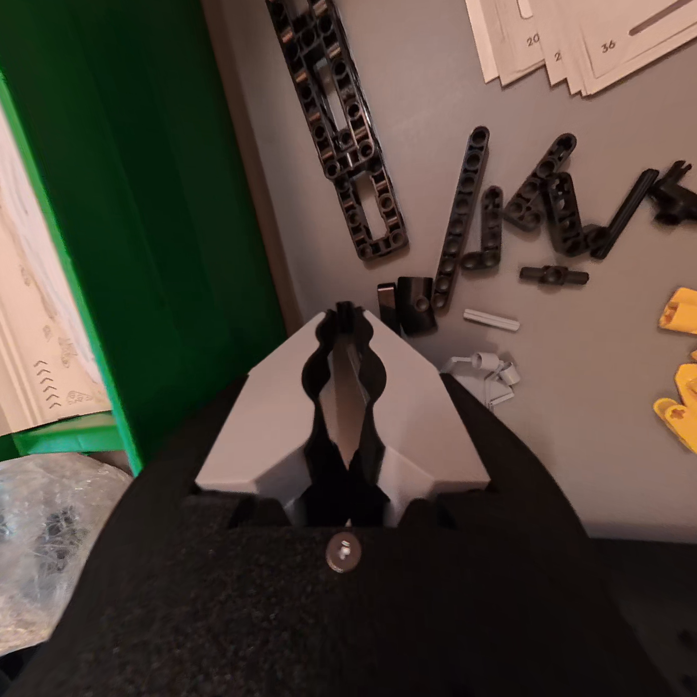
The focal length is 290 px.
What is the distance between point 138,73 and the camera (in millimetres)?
94

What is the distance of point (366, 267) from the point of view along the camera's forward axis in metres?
0.15

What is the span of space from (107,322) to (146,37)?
0.11m

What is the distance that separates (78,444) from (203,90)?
0.667 feet

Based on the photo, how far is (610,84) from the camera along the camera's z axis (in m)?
0.10

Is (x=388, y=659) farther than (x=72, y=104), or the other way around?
(x=72, y=104)

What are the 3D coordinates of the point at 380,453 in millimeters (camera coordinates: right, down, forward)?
(8, 25, 71)

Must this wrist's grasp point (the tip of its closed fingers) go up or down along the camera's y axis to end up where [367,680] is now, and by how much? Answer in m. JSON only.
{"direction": "down", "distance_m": 0.057}

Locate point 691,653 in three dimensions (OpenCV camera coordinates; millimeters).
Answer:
(138, 123, 117)

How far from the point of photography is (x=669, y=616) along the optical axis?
0.12m

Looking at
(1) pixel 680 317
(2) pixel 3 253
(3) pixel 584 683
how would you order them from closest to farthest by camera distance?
1. (3) pixel 584 683
2. (1) pixel 680 317
3. (2) pixel 3 253

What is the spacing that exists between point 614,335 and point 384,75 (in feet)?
0.48

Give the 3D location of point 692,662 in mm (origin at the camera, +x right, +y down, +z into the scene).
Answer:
(139, 127, 118)

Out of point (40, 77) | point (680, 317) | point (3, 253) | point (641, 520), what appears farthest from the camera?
point (3, 253)

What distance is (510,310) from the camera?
130mm

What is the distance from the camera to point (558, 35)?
103mm

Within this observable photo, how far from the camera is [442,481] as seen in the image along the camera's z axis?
0.06m

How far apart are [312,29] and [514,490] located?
17.3cm

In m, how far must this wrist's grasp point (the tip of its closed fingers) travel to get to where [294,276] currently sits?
0.04

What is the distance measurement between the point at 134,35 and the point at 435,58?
0.11 m

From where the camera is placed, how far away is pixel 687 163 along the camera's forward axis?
102mm

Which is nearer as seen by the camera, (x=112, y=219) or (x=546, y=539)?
(x=546, y=539)

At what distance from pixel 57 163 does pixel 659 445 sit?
8.69 inches

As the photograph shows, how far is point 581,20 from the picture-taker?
0.10 metres

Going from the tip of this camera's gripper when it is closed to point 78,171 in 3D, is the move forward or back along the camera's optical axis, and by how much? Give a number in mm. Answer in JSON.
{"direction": "back", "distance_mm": 83}

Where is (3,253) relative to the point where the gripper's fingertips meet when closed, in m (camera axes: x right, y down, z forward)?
(-0.215, -0.045, 0.029)

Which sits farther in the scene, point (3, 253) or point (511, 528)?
point (3, 253)
